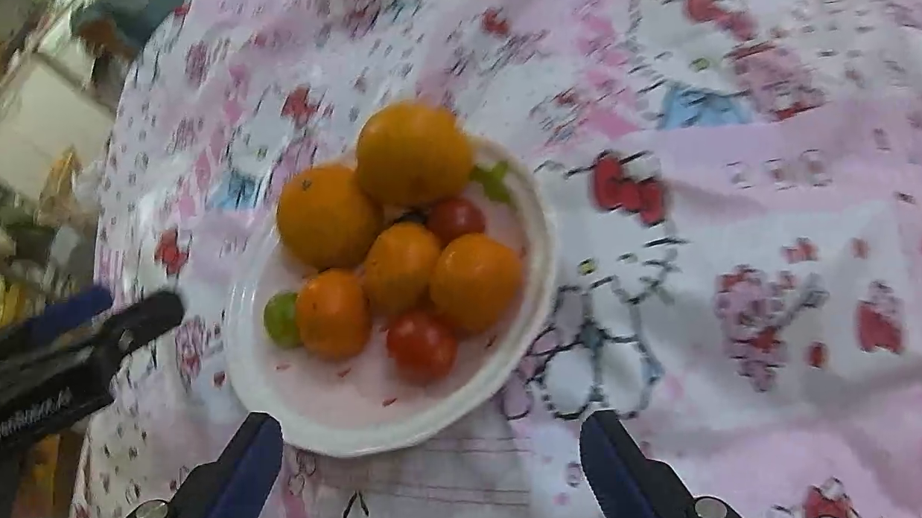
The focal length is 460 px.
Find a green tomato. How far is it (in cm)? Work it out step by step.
Pixel: (281, 316)
Endpoints: (278, 293), (282, 347)
Size in the image = √((282 - 278)² + (347 - 293)²) = 54 px
Real size ≈ 3.1 cm
Distance from the camera = focal length · real size / size in the image = 460 · 3.1 / 54 = 26.4 cm
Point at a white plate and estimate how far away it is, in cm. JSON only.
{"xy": [486, 383], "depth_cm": 18.1}
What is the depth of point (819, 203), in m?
0.153
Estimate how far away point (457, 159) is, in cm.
23.1
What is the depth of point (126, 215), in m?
0.416
